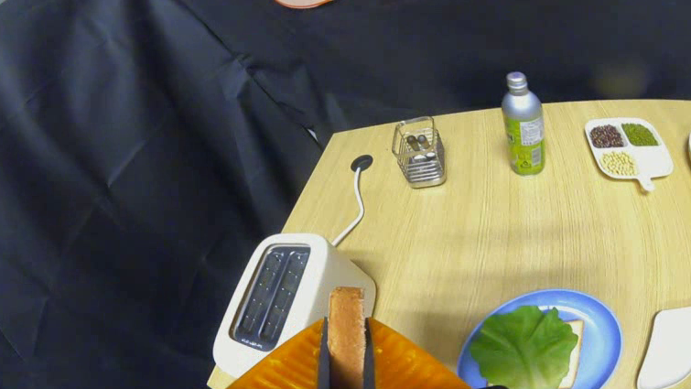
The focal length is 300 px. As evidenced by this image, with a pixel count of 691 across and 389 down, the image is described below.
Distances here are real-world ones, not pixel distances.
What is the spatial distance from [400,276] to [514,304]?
7.32 inches

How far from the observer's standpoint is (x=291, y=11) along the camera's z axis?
0.68 m

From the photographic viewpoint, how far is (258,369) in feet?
0.29

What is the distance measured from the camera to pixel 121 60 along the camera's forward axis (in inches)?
24.95

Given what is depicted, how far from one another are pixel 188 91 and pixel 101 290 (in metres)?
0.74

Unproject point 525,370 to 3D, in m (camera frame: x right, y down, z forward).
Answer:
(0.197, 0.218, 0.228)

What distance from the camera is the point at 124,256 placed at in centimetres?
65.7

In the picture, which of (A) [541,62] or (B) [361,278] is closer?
(B) [361,278]

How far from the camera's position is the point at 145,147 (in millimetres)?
726

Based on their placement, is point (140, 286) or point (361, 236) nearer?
point (361, 236)

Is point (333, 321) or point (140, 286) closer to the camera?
point (333, 321)

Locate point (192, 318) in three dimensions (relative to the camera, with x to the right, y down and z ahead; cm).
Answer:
(-47.1, 43.5, 76.3)

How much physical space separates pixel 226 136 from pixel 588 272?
1.03 meters

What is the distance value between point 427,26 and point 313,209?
1.841 ft

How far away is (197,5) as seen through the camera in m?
0.71

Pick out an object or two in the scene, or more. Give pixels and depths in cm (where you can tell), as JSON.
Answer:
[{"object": "toaster", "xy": [280, 297], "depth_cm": 31.2}, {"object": "blue plate", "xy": [599, 329]}]

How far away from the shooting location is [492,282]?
1.185 ft

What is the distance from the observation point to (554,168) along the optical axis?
42.7cm
